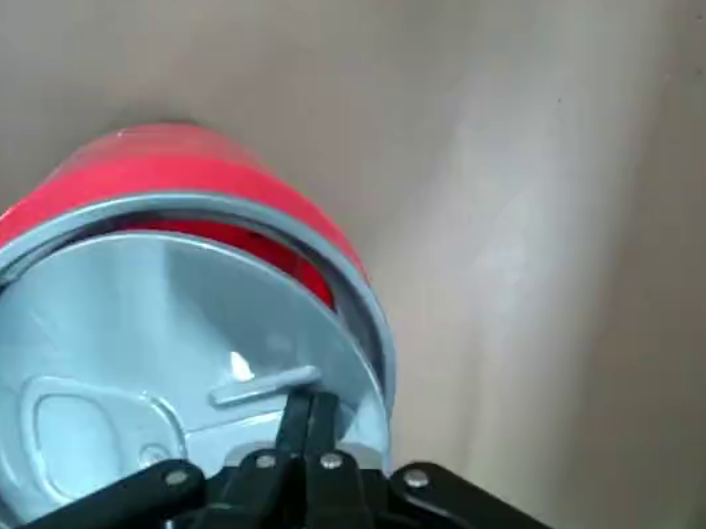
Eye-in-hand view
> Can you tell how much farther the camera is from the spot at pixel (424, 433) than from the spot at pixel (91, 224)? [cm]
Roughly 36.7 cm.
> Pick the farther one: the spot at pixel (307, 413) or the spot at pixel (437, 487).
The spot at pixel (307, 413).
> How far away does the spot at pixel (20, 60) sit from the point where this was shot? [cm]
Roughly 30.9 cm.
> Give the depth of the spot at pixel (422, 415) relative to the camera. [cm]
Roughly 49.7 cm.
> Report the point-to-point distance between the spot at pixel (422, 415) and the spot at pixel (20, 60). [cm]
Roughly 42.6 cm.
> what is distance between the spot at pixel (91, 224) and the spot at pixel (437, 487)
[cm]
Roughly 10.9 cm.
